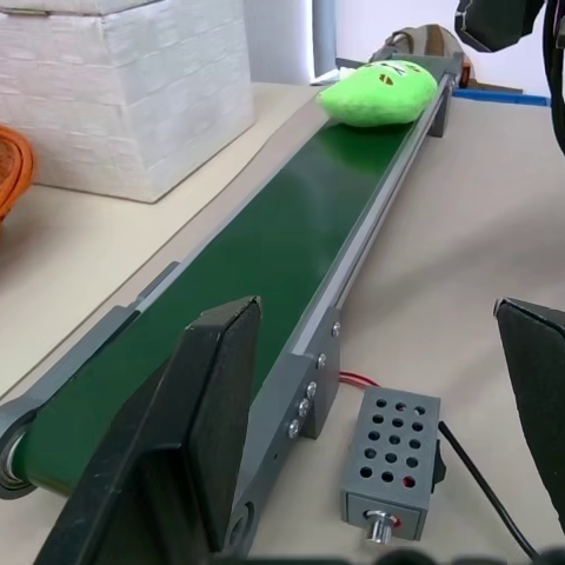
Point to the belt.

(x=232, y=258)

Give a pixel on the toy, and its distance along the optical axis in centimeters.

(x=378, y=92), 40 cm

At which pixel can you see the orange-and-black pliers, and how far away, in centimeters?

I can't see the orange-and-black pliers here.

